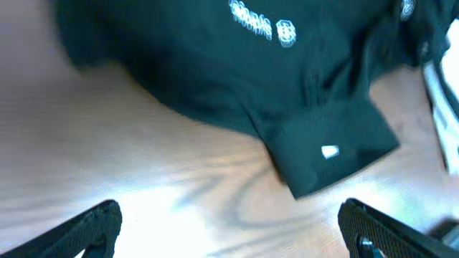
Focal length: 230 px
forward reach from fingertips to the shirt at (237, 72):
0.183 m
